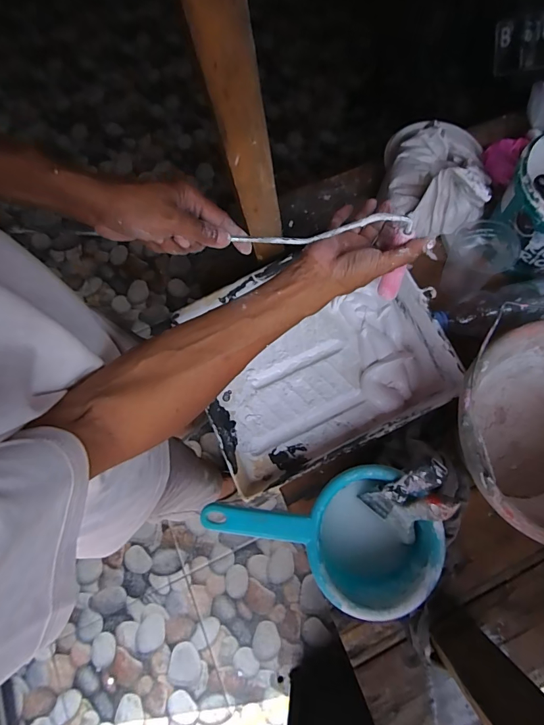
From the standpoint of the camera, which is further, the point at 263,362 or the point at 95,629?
the point at 95,629

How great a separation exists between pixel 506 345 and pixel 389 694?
450mm

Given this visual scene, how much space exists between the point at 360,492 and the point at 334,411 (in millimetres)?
121

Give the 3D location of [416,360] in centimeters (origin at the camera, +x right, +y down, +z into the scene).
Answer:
(22.6, -0.4, 55.8)

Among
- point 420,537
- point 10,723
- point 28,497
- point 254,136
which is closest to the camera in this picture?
point 28,497

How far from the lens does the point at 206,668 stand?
115.5 centimetres

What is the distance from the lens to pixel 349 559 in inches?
18.33

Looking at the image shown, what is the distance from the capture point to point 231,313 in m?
0.353

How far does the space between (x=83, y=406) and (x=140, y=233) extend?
149 mm

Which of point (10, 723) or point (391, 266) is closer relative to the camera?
point (391, 266)

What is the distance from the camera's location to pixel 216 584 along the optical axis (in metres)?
1.207

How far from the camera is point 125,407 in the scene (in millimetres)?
314

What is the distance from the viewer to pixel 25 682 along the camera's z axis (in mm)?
1209

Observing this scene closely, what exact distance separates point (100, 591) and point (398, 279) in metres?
1.307

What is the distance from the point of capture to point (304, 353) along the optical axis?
1.888 ft

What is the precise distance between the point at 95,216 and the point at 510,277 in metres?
0.591

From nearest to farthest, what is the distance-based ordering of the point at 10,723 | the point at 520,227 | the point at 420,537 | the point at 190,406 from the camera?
the point at 190,406 < the point at 420,537 < the point at 520,227 < the point at 10,723

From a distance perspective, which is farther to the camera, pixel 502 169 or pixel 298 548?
pixel 298 548

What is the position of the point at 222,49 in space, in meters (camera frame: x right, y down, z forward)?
(-0.034, -0.238, 0.289)

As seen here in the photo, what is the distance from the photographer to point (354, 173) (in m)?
0.672

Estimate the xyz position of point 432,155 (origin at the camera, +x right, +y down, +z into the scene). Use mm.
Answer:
(273, -350, 595)

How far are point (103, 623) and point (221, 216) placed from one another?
1.316 m

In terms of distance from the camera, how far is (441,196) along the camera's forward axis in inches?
20.97
